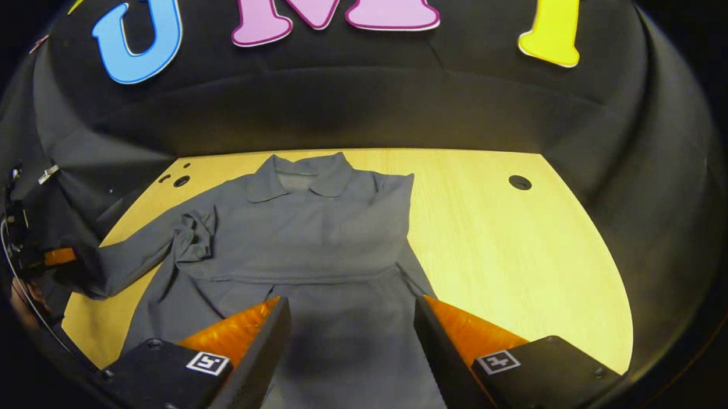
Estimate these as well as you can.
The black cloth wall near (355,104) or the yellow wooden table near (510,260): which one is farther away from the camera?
The black cloth wall.
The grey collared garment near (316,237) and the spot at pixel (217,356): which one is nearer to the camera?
The spot at pixel (217,356).
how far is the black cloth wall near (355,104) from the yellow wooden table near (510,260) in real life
43.8cm.
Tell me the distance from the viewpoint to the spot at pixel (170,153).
62.4cm.
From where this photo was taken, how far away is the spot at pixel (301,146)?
60.3cm.
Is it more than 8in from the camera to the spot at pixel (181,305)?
Yep.
